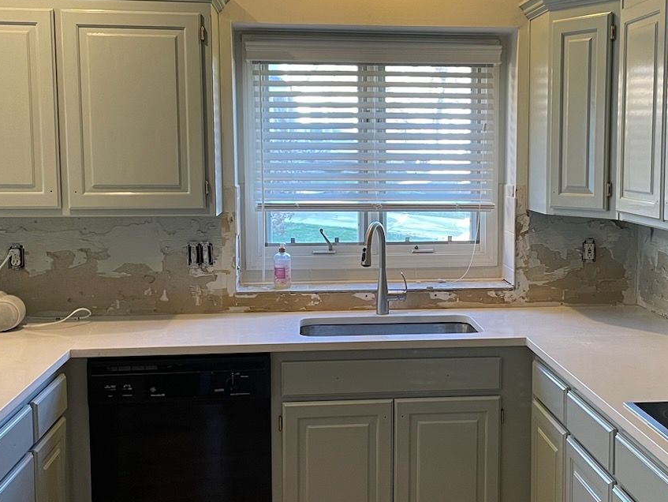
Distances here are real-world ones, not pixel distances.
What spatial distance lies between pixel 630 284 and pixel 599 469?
155 centimetres

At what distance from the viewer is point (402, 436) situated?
3146 mm

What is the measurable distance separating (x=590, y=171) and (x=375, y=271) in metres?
1.10

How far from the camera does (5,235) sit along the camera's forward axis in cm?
363

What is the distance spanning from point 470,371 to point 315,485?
2.22ft

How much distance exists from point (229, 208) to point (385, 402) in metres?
1.07

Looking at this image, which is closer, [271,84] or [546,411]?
[546,411]

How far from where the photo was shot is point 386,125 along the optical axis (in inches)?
150

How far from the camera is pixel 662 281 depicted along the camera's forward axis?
344 cm

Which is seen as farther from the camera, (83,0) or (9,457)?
(83,0)

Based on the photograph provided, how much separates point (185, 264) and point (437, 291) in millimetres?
1031

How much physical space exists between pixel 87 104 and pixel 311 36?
3.22ft

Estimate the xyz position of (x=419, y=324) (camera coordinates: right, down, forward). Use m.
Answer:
(0.35, 0.30, 3.62)

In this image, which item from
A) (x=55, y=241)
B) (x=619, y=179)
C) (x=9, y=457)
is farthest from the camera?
(x=55, y=241)

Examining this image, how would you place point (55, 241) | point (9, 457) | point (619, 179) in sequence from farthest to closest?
point (55, 241) → point (619, 179) → point (9, 457)

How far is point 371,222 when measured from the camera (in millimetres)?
3870

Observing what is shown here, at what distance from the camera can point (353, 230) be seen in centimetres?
390

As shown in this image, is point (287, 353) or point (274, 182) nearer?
point (287, 353)

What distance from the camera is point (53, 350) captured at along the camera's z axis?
10.1 feet

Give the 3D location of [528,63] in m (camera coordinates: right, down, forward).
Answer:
(0.80, -0.77, 3.59)

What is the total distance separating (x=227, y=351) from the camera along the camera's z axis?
3101mm

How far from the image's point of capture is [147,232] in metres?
3.64

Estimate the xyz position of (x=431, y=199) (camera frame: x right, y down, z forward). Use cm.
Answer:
(43, -23, 386)
